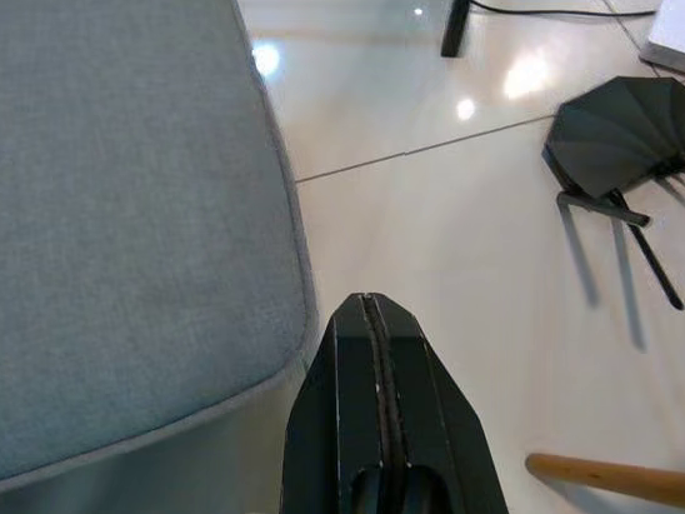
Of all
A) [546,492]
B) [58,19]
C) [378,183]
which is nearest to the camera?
[58,19]

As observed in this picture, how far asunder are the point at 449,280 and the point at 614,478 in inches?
10.01

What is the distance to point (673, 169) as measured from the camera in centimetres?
65.8

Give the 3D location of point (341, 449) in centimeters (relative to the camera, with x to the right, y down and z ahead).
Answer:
(0.0, 2.5, 6.8)

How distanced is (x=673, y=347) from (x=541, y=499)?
23.8cm

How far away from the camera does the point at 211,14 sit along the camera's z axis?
0.27 metres

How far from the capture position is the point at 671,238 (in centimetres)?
64.7

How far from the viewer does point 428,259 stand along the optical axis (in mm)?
623

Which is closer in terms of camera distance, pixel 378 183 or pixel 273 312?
pixel 273 312

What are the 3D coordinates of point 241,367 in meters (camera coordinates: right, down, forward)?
(-0.040, 0.043, 0.200)

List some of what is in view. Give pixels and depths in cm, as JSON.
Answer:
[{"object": "glossy white floor", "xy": [450, 213], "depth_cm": 64.6}]

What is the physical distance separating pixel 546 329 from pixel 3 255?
1.807 feet

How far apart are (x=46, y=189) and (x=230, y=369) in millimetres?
114

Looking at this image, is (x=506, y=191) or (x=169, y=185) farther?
(x=506, y=191)

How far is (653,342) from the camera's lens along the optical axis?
23.52 inches

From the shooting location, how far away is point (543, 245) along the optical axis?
2.088 feet

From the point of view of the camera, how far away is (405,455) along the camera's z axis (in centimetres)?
6.7

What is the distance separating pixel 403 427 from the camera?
71 mm
